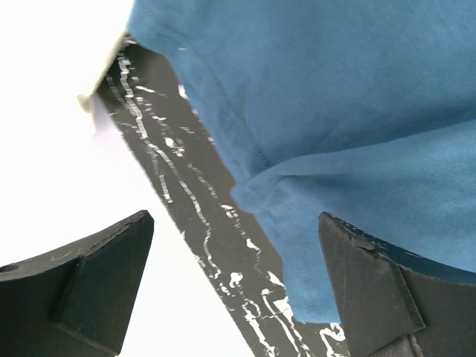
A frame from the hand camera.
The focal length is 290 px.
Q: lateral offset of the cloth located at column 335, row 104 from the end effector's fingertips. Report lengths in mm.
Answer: right: 52 mm
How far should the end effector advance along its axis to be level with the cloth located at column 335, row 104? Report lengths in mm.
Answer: about 48 mm
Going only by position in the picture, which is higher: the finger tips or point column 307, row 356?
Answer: the finger tips
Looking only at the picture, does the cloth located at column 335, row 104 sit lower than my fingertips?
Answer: no
